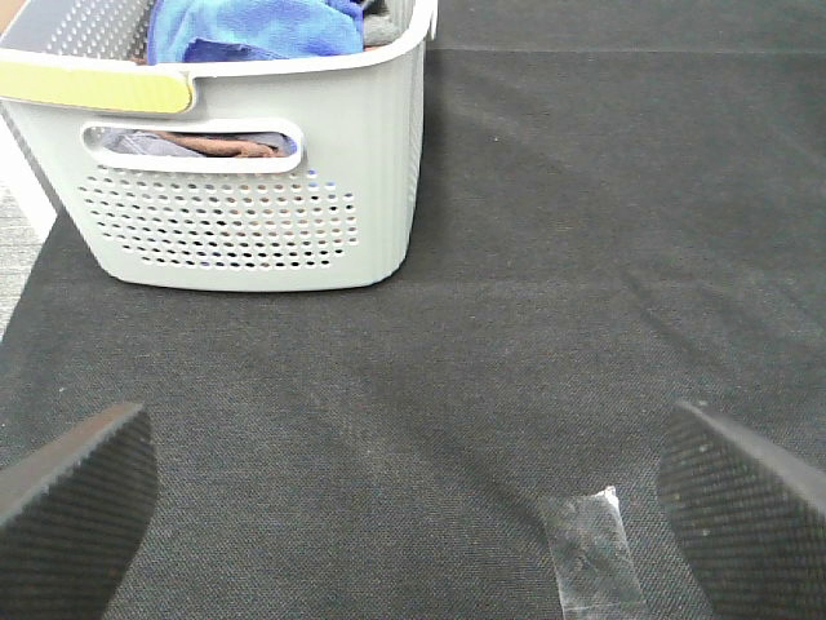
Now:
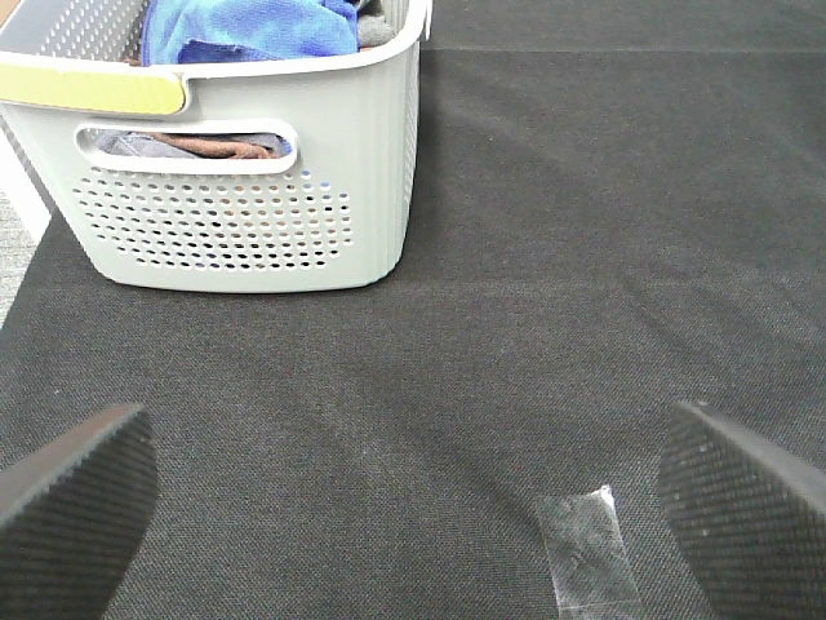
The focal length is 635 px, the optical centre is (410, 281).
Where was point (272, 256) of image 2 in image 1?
[277, 255]
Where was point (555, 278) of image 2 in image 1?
[560, 278]
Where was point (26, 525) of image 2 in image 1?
on the gripper
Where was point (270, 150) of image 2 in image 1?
[275, 149]
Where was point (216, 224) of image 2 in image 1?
[221, 222]
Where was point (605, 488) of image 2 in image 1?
[610, 490]
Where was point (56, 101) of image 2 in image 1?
[62, 99]
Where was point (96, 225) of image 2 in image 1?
[101, 223]
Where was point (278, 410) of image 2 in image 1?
[282, 409]
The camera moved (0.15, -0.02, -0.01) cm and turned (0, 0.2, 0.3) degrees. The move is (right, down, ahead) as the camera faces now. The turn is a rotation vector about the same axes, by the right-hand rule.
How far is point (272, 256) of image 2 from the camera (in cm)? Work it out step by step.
In image 1: (277, 255)
Lens distortion: small
Corrected for the turn = (277, 255) rotated by (0, -0.2, -0.3) degrees = (275, 256)
Parallax in x = 275 - 272 = 3 px, too small to triangulate
Depth by eye ~ 42.7 cm
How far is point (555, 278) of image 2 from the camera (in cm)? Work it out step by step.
In image 1: (560, 278)
Lens distortion: small
Corrected for the turn = (560, 278) rotated by (0, -0.2, -0.3) degrees = (558, 277)
Parallax in x = 558 - 555 = 3 px, too small to triangulate
Depth by eye ~ 47.6 cm
